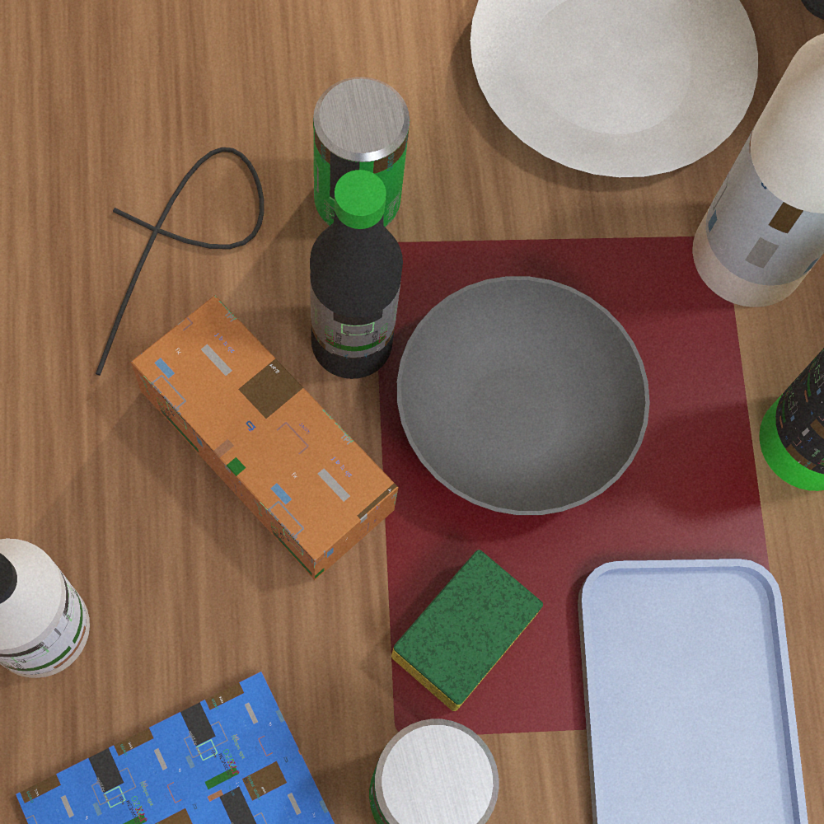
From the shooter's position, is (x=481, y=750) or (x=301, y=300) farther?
(x=301, y=300)

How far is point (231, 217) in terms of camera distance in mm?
1073

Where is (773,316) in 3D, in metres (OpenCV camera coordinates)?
(0.273, -0.072, 1.074)

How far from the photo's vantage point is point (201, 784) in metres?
0.929

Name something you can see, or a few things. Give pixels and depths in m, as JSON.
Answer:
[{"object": "bowl", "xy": [522, 395], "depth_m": 1.036}]

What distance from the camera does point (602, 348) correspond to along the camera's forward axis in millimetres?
1026

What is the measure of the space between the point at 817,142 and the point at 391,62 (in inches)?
15.35

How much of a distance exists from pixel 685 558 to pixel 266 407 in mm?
315

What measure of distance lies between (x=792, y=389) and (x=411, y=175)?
33.2cm

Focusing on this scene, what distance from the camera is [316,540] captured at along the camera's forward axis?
36.74 inches

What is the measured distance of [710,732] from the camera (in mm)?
966

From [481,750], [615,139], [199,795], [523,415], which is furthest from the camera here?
[615,139]

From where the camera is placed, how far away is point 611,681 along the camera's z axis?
97.3 centimetres

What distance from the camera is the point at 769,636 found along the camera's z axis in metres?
0.990

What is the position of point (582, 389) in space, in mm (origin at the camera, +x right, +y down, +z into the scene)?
(125, -17, 1036)

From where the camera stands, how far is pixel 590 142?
43.42 inches

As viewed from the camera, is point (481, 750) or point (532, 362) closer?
point (481, 750)

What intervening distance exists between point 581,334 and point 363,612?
0.255 metres
